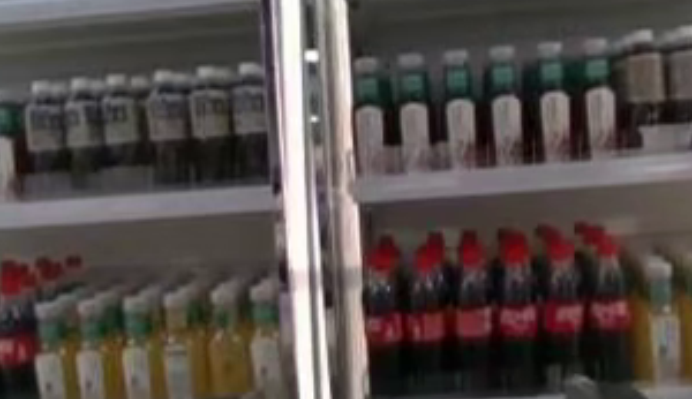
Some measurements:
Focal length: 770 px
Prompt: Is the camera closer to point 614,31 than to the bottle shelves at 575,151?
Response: no

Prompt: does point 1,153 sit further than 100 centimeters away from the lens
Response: yes

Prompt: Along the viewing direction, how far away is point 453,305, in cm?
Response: 120 centimeters

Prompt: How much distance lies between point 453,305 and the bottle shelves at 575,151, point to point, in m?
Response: 0.32 meters

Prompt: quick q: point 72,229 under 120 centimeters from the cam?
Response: no

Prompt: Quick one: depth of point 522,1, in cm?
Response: 136 centimeters

